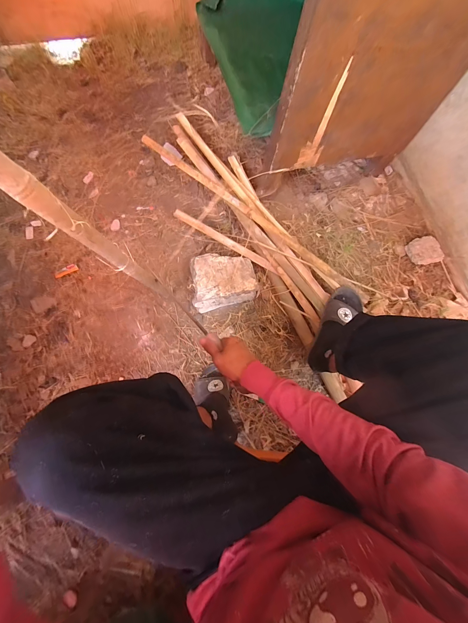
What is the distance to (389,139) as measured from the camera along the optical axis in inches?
34.93

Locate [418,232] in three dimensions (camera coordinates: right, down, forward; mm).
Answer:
(678, -290, 956)

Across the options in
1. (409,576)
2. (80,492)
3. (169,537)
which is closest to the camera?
(409,576)

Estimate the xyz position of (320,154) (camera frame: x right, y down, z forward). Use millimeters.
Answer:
(272, -496, 822)

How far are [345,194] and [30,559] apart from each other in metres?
1.499

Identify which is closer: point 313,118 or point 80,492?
point 80,492

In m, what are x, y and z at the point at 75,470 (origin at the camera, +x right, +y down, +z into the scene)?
(-0.154, 0.155, 0.254)

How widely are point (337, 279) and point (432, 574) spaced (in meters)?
0.708

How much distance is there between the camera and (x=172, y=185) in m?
0.997

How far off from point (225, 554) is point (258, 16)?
1.589m

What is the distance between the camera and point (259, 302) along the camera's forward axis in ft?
2.820

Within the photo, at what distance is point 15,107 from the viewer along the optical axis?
1.043 m

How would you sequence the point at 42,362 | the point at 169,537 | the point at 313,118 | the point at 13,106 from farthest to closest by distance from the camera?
the point at 13,106 > the point at 42,362 > the point at 313,118 > the point at 169,537

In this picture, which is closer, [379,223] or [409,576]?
[409,576]

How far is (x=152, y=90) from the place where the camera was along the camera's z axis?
1117 mm

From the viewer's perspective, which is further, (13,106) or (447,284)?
(13,106)

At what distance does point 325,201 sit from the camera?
985 millimetres

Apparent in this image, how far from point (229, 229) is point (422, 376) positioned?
73.5cm

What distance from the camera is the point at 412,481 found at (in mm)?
276

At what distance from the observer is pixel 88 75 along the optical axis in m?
1.126

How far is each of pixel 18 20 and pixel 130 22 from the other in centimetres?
48.1

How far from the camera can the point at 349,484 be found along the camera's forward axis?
0.337 metres

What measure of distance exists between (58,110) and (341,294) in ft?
4.366
